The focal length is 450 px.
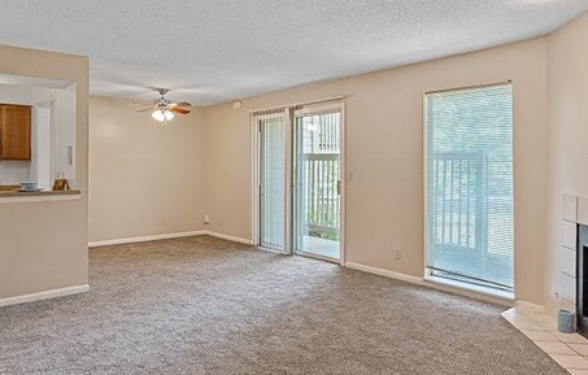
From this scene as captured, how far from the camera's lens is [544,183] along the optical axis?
3.95 m

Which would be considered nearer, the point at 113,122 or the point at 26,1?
the point at 26,1

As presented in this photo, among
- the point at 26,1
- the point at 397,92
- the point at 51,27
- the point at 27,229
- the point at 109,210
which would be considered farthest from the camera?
the point at 109,210

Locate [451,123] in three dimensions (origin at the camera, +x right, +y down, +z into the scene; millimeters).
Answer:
(1594, -654, 4614)

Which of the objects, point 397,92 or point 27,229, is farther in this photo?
point 397,92

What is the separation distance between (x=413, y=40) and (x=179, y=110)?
313 centimetres

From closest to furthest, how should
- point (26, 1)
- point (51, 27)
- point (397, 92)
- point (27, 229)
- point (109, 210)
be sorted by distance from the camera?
point (26, 1)
point (51, 27)
point (27, 229)
point (397, 92)
point (109, 210)

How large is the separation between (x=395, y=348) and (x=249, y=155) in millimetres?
4519

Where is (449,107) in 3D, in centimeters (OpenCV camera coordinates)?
(159, -83, 462)

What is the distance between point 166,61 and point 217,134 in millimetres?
3244

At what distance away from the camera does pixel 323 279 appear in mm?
5093

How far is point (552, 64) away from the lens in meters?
3.80

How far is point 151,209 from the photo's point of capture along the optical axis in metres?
7.58

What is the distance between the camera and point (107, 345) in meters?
3.17

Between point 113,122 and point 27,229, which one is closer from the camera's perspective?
point 27,229

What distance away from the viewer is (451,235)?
4.67 m

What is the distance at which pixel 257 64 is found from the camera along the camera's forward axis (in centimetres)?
483

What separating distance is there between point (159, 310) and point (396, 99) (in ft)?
10.9

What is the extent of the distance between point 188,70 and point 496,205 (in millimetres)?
3578

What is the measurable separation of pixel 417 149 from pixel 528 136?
112 centimetres

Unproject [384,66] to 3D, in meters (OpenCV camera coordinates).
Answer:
(1.01, -1.35, 5.00)

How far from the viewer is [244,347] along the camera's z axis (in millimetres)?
3173

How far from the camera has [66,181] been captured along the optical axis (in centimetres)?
462
